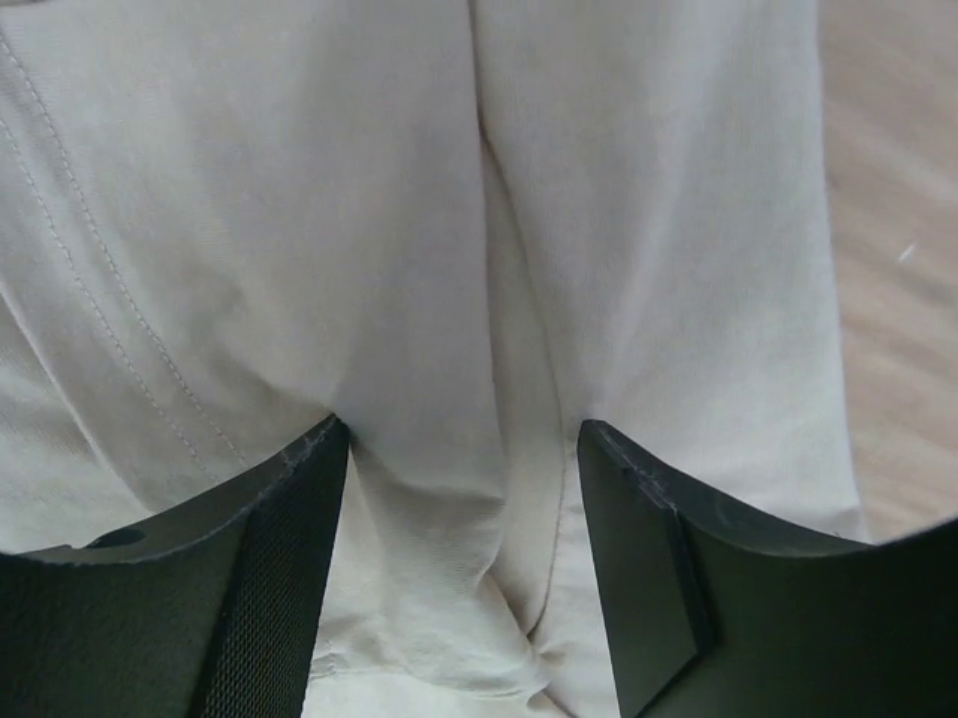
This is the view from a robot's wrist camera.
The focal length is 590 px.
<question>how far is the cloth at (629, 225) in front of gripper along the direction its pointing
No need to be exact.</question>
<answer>~31 mm</answer>
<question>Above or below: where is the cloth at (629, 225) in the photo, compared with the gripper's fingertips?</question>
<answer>above</answer>
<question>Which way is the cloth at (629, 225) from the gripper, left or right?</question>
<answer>right</answer>
